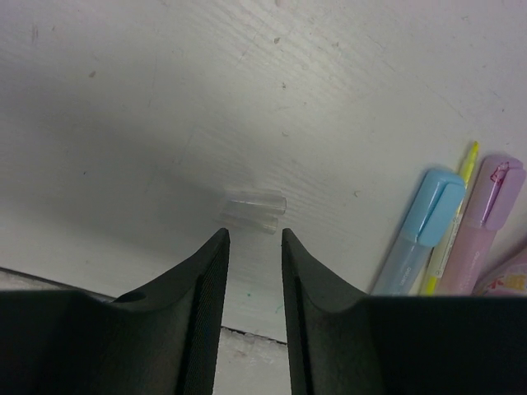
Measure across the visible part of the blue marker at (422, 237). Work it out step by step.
Real size: about 2.2 cm
Edges: (401, 228), (436, 244)
Size in the image = sqrt((436 - 401)^2 + (244 - 228)^2) = 38 px
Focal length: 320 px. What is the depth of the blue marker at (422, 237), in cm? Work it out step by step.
Distance = focal length * real size / size in the image = 320 * 2.2 / 38 = 18.5 cm
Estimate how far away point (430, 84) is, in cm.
17.3
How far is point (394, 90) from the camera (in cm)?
16.9
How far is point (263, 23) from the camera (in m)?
0.143
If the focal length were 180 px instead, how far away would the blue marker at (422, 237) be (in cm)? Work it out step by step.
Distance = focal length * real size / size in the image = 180 * 2.2 / 38 = 10.4 cm
